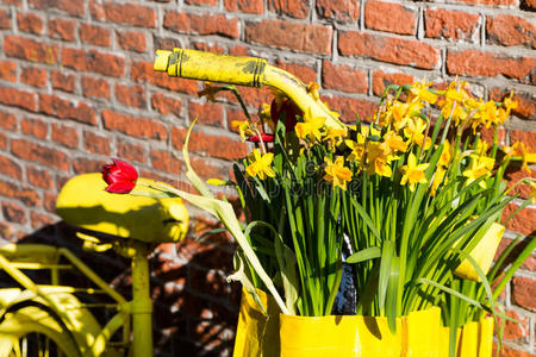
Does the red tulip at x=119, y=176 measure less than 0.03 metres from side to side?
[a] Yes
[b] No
[b] No
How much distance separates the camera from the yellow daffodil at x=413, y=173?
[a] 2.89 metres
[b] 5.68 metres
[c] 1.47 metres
[c] 1.47 metres
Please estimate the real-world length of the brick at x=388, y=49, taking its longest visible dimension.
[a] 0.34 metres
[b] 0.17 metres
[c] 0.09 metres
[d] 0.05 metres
[b] 0.17 metres
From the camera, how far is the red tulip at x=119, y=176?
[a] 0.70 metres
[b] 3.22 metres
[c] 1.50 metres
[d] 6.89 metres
[c] 1.50 metres
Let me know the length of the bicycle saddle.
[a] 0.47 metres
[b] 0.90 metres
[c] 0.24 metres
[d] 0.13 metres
[c] 0.24 metres
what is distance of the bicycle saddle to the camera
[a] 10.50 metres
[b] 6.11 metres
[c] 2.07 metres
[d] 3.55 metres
[c] 2.07 metres
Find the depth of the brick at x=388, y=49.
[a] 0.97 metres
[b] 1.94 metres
[b] 1.94 metres
